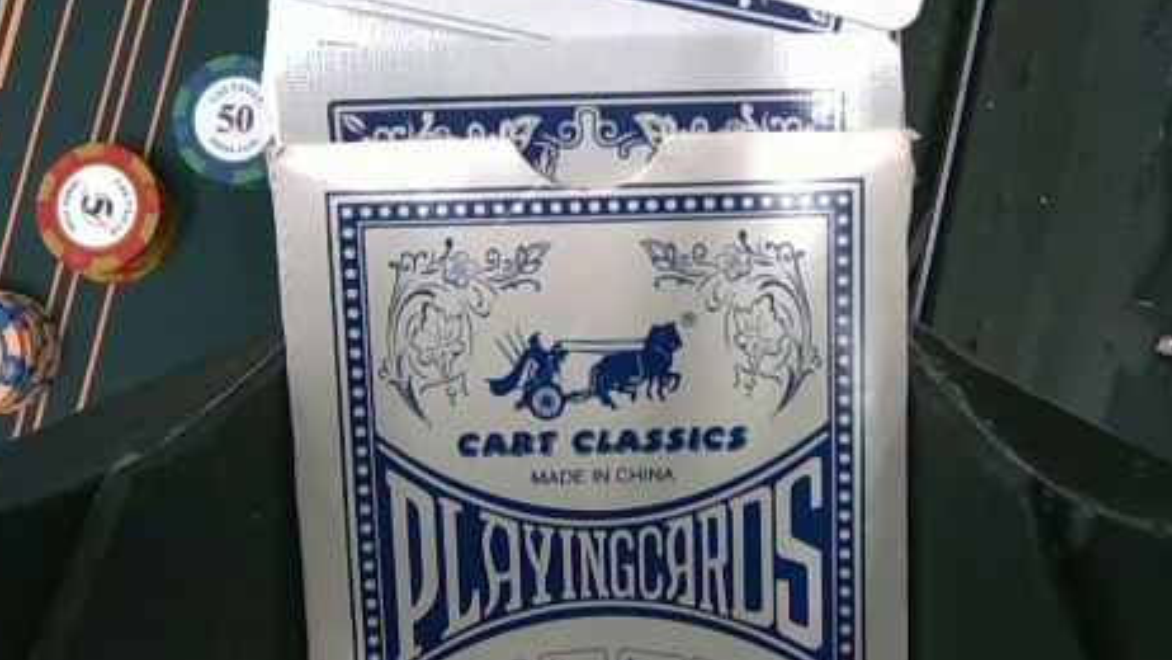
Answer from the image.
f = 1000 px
the red chip near column 107, row 211 physical width (centimetres) ... 4.1
nearer to lens (the open card box / the teal chip near column 229, row 120) ... open card box
